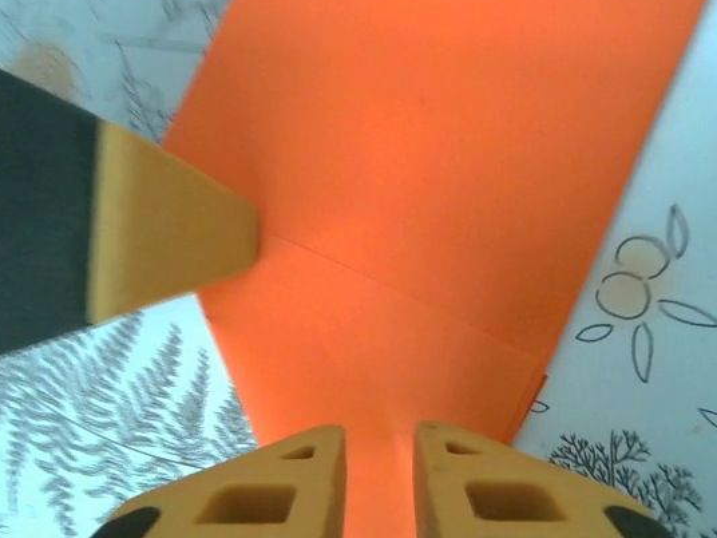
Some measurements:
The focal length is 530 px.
Give me the depth of pixel (308,200). Answer in cm.
=> 13.1 cm.
Checking: how far is pixel (336,353) from my camera right now? Answer in cm.
=> 12.8 cm.
If you measured from the camera, would pixel (300,153) or pixel (102,34) be closer?
=> Pixel (300,153).
Which is nearer to us in this shot, pixel (103,135) or pixel (212,266)?
=> Pixel (103,135).
Let me know the depth of pixel (673,482). Answer in cm.
=> 9.7 cm.
